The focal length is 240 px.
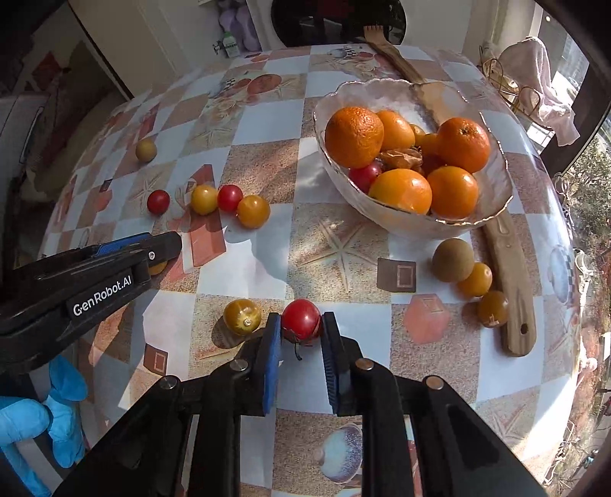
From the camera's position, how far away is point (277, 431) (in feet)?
0.370

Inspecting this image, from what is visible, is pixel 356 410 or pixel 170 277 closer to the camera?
pixel 356 410

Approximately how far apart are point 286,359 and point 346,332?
37 mm

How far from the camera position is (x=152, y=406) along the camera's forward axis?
0.175ft

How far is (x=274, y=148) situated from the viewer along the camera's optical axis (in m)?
0.180

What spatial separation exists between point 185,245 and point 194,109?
7.74 inches

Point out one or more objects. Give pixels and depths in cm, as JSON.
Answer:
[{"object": "red cherry tomato", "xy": [301, 318], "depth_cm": 11.4}]

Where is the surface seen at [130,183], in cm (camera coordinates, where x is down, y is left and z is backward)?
(-9.0, 19.6, -20.9)

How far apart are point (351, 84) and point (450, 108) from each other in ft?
0.256

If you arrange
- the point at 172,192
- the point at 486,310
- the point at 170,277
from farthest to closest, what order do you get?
1. the point at 172,192
2. the point at 170,277
3. the point at 486,310

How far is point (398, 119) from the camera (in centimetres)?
12.7

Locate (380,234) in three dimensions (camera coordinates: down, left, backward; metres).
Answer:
(-0.016, -0.051, -0.142)

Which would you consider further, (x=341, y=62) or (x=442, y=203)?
(x=341, y=62)

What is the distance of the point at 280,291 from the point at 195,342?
0.222 feet

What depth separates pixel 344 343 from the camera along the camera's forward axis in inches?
3.66

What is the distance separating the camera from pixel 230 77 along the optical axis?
247 mm

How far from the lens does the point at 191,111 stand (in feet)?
0.759

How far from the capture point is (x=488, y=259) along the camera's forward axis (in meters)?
0.122
